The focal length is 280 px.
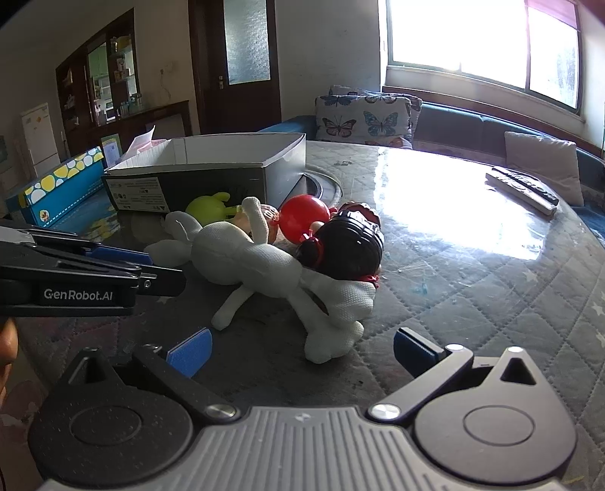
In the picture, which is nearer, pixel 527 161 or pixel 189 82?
pixel 527 161

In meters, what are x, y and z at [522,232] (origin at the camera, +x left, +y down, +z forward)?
(-0.293, -0.038, 0.289)

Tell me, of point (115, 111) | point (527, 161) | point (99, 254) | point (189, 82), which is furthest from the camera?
point (115, 111)

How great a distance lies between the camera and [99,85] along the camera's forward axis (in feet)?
8.69

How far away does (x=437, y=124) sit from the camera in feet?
4.99

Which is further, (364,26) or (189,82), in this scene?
(189,82)

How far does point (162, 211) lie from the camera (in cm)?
35.4

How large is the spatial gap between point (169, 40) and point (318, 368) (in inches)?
118.77

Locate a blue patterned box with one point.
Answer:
[57, 189]

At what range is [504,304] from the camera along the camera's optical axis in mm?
196

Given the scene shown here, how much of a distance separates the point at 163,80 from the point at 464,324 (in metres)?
3.04

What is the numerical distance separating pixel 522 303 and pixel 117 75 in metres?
3.90

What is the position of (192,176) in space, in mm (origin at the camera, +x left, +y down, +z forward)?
(129, -100, 303)

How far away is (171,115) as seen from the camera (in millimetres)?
2116

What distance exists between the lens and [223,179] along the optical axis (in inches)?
11.83

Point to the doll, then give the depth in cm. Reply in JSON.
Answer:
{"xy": [348, 246], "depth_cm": 19.7}

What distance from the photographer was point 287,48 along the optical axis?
1.67 meters

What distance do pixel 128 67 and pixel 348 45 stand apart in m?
2.55

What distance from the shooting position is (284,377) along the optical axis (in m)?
0.16
